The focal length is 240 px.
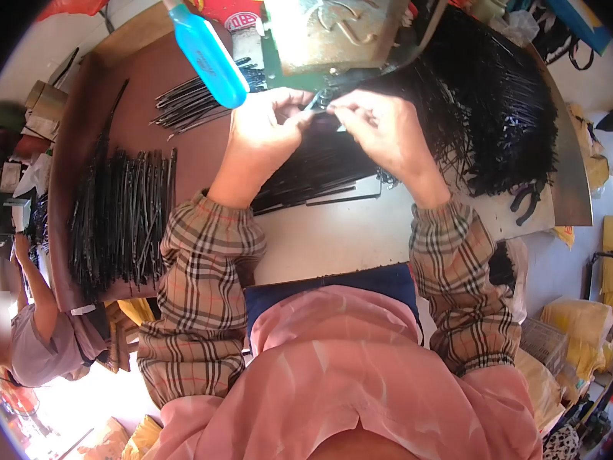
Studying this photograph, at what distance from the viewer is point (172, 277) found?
0.210 meters

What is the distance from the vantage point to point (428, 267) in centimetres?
24.0

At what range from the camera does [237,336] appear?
0.968ft

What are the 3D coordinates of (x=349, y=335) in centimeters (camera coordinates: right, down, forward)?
(5.6, 13.8, 28.2)

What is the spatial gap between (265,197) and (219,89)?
0.205 meters

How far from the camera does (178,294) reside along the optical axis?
212mm

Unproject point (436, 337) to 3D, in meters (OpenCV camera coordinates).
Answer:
(0.169, 0.139, 0.249)

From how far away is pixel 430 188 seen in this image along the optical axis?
205mm

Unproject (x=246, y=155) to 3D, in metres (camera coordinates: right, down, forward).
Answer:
(-0.050, -0.062, 0.185)

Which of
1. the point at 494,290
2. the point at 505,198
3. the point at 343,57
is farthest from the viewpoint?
the point at 505,198

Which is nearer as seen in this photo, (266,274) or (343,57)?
(343,57)

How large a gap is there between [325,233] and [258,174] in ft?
0.470

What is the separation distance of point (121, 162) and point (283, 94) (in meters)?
0.323

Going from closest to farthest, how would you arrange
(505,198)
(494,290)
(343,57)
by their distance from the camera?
(343,57), (494,290), (505,198)

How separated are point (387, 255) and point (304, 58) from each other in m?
0.259

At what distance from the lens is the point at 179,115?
0.317 metres

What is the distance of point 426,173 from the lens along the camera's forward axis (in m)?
0.202

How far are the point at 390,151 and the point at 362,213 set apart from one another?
12.2cm

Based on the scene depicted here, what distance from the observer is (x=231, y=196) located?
0.621 ft

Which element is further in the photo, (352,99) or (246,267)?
(246,267)

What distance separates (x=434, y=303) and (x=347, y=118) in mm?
268

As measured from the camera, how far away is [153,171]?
1.063ft

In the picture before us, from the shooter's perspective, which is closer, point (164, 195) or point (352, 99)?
point (352, 99)
